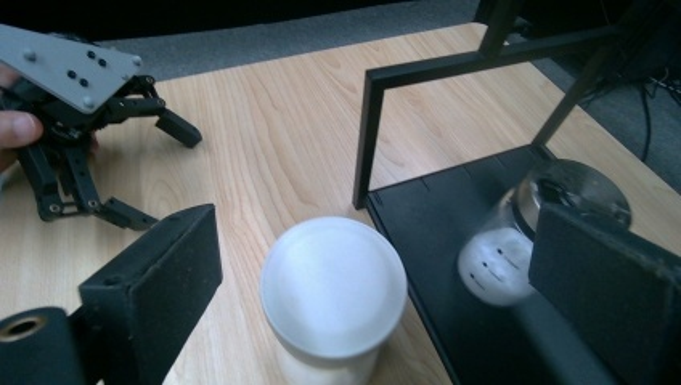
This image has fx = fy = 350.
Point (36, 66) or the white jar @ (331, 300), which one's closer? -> the white jar @ (331, 300)
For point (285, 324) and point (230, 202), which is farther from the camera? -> point (230, 202)
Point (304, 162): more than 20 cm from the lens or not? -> yes
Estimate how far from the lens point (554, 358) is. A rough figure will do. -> 24 cm
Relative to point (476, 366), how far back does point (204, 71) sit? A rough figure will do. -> 119 cm
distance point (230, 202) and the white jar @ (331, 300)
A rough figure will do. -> 21 cm
